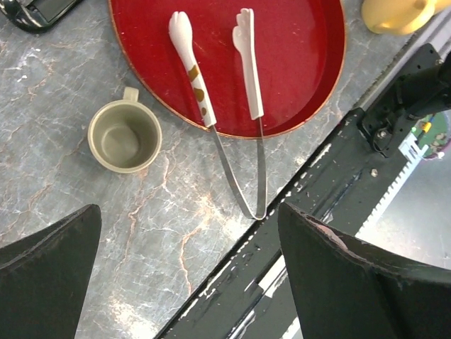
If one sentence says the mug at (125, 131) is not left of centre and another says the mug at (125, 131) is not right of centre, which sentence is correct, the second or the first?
The second

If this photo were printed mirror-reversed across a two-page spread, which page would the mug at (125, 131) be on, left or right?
Right

